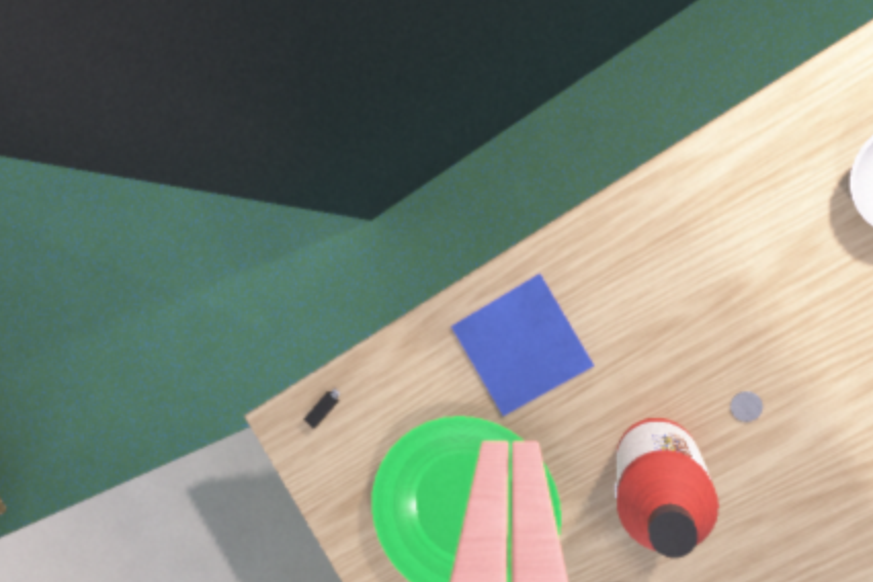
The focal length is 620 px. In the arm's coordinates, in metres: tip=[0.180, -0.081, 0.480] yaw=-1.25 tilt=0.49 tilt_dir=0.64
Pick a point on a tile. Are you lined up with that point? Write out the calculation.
Tile: at (521, 345)
Going straight down, the gripper lands at: (589, 315)
Gap right in the picture ≈ -0.059 m
Gap up in the picture ≈ -0.028 m
Picture right, in the arm's axes = (cos(yaw), sin(yaw)) = (cos(-1.25), sin(-1.25)) = (0.315, -0.949)
Picture up, in the arm's axes = (-sin(yaw), cos(yaw)) = (0.949, 0.315)
Move = gap right · picture right + gap up · picture up = -0.059 · (0.315, -0.949) + (-0.028) · (0.949, 0.315) = (-0.045, 0.047) m
Target = tip + move = (0.180, -0.081) + (-0.045, 0.047) = (0.135, -0.034) m
Length of the move = √((-0.045)² + 0.047²) = 0.065 m
Lined up (within 0.02 m)? 0.065 ≥ 0.02, so no
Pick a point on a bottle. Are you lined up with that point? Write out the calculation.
Bottle: at (664, 488)
Going straight down, the gripper lands at: (589, 315)
Gap right in the picture ≈ 0.057 m
Gap up in the picture ≈ -0.103 m
Picture right, in the arm's axes = (cos(yaw), sin(yaw)) = (cos(-1.25), sin(-1.25)) = (0.315, -0.949)
Picture up, in the arm's axes = (-sin(yaw), cos(yaw)) = (0.949, 0.315)
Move = gap right · picture right + gap up · picture up = 0.057 · (0.315, -0.949) + (-0.103) · (0.949, 0.315) = (-0.080, -0.087) m
Target = tip + move = (0.180, -0.081) + (-0.080, -0.087) = (0.100, -0.168) m
Length of the move = √((-0.080)² + (-0.087)²) = 0.118 m
Lined up (within 0.02 m)? 0.118 ≥ 0.02, so no
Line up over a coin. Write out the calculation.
Coin: at (746, 406)
Going straight down, the gripper lands at: (589, 315)
Gap right in the picture ≈ 0.132 m
Gap up in the picture ≈ -0.075 m
Picture right, in the arm's axes = (cos(yaw), sin(yaw)) = (cos(-1.25), sin(-1.25)) = (0.315, -0.949)
Picture up, in the arm's axes = (-sin(yaw), cos(yaw)) = (0.949, 0.315)
Move = gap right · picture right + gap up · picture up = 0.132 · (0.315, -0.949) + (-0.075) · (0.949, 0.315) = (-0.030, -0.149) m
Target = tip + move = (0.180, -0.081) + (-0.030, -0.149) = (0.150, -0.230) m
Length of the move = √((-0.030)² + (-0.149)²) = 0.152 m
Lined up before the move (within 0.02 m)? 0.152 ≥ 0.02, so no
